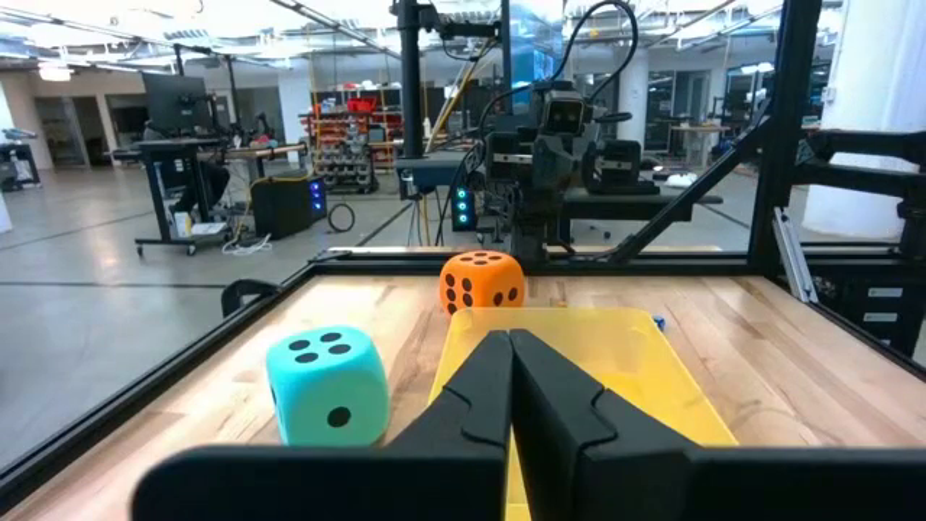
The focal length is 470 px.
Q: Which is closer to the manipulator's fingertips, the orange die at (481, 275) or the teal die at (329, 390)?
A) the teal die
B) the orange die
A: A
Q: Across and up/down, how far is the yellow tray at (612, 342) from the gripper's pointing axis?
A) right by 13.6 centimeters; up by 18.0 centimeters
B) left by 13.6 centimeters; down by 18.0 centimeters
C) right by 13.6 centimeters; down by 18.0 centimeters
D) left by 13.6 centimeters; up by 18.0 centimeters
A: C
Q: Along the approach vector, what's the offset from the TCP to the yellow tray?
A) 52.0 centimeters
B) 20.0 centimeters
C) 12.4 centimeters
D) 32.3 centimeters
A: D
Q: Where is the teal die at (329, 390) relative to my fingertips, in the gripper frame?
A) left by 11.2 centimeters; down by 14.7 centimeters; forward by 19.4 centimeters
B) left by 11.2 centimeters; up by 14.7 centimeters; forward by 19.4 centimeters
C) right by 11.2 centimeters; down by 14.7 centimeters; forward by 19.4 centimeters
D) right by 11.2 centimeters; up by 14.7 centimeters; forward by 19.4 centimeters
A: A
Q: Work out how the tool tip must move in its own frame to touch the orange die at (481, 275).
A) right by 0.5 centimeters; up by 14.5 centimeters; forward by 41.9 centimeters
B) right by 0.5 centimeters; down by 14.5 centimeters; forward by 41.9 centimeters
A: B
